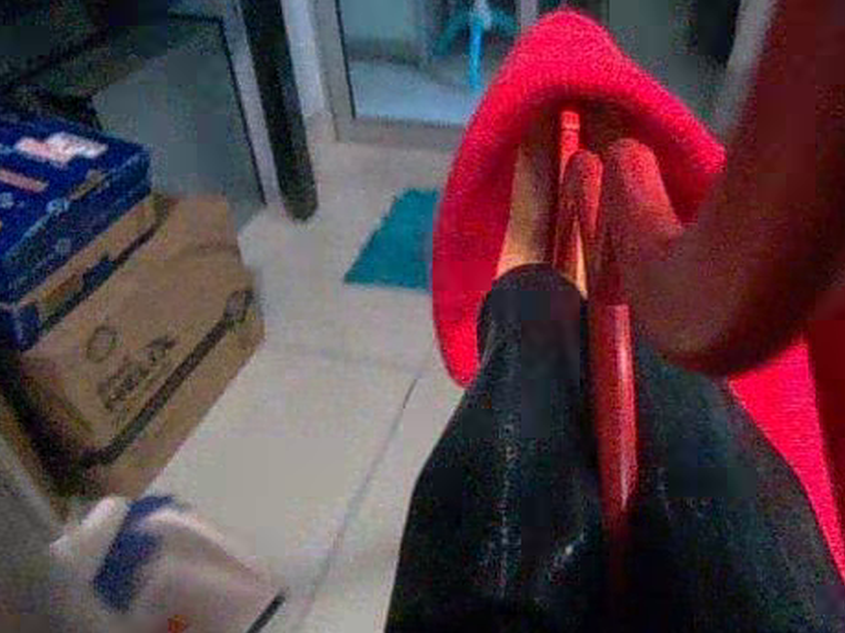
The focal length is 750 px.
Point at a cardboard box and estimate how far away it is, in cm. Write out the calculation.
Position in the image: (102, 374)
Endpoints: (53, 439), (237, 243)
Size in pixels = √((237 - 53)² + (439 - 243)²) = 269 px
Actual size ≈ 33.5 cm
Distance = focal length × actual size / size in pixels = 750 × 33.5 / 269 = 93.4 cm
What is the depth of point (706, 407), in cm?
6.7
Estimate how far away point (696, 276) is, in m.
0.061
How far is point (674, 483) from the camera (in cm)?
6.1
